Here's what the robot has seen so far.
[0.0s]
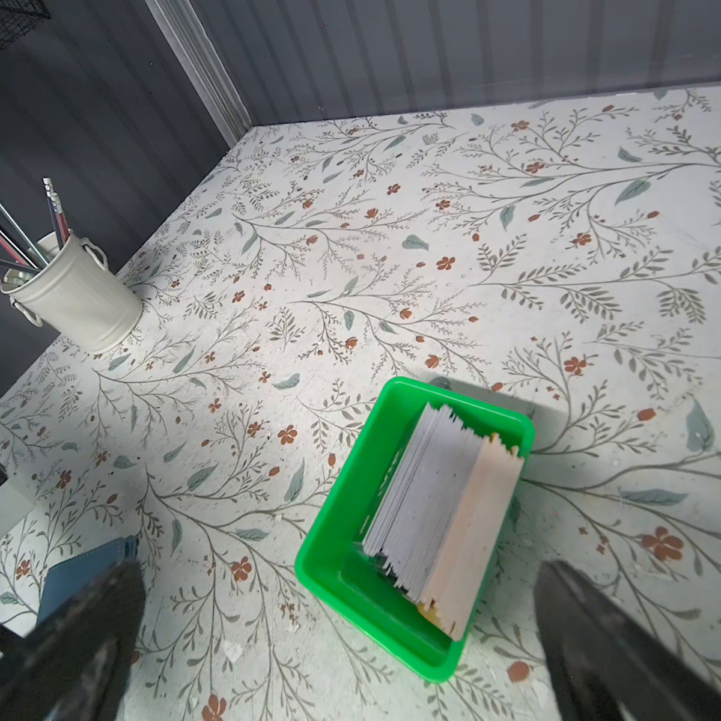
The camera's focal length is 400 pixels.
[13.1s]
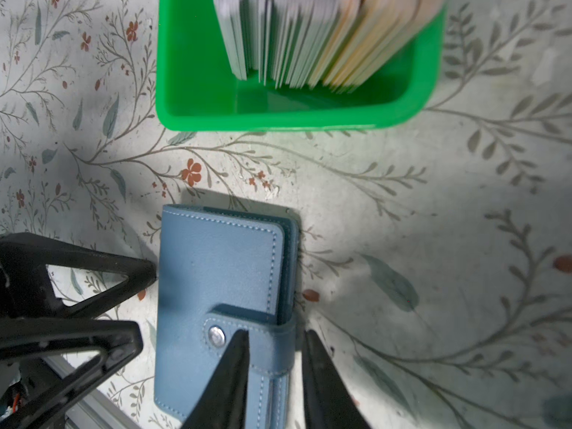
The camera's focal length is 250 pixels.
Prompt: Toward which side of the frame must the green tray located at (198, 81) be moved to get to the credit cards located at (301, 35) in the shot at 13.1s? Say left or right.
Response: right

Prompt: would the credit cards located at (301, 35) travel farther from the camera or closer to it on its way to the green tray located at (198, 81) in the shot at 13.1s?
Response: farther

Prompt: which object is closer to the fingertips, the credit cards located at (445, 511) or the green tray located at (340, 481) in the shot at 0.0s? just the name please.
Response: credit cards

